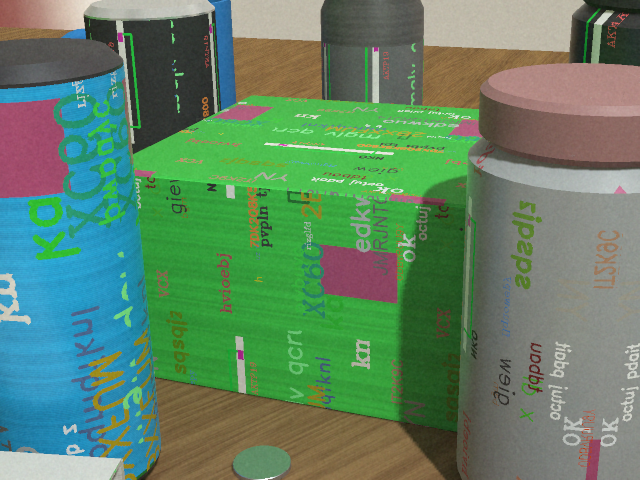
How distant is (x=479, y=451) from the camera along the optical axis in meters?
0.26

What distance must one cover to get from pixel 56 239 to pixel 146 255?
0.09 meters

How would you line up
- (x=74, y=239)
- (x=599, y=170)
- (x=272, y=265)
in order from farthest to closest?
(x=272, y=265)
(x=74, y=239)
(x=599, y=170)

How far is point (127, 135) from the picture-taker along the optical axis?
0.26m

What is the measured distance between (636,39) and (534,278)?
0.541 feet

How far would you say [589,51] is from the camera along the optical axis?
374 mm

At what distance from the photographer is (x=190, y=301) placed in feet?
1.09

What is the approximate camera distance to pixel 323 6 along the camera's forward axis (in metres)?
0.49

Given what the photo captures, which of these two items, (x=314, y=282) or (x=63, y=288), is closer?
(x=63, y=288)

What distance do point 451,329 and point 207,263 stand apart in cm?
8.9

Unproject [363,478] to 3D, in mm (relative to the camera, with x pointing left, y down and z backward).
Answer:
(-14, 75, -289)

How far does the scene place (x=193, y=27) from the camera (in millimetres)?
451

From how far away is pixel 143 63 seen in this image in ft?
1.46

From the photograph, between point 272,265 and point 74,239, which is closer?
point 74,239

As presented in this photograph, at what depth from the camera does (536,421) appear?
0.24 meters

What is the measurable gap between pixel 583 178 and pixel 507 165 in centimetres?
2.0

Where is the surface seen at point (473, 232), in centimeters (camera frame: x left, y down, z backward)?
(-4.1, -0.2, -24.8)

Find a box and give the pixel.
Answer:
[311,254]
